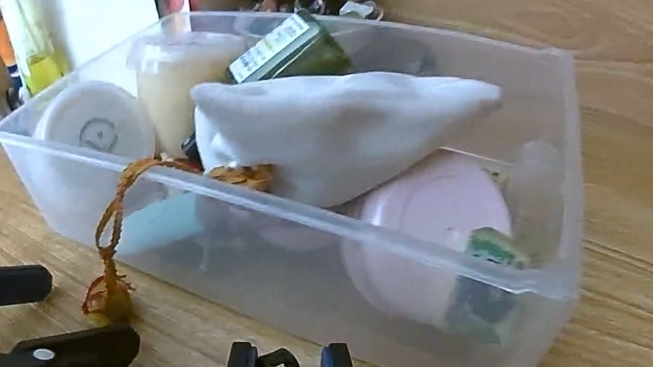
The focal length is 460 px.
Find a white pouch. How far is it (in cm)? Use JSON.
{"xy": [334, 137], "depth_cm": 11.9}
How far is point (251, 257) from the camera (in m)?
0.152
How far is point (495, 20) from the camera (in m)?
0.285
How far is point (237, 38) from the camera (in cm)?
23.8
